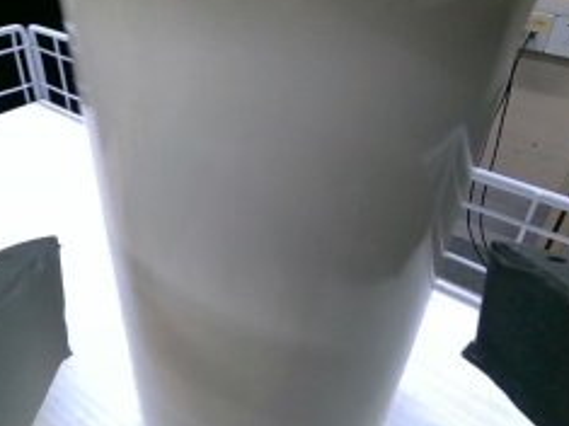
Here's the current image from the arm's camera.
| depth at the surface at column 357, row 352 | 11.1cm |
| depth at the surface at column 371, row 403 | 12.8cm |
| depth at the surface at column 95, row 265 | 21.6cm |
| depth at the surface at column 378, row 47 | 7.6cm |
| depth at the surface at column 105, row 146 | 9.7cm |
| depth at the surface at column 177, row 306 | 10.4cm |
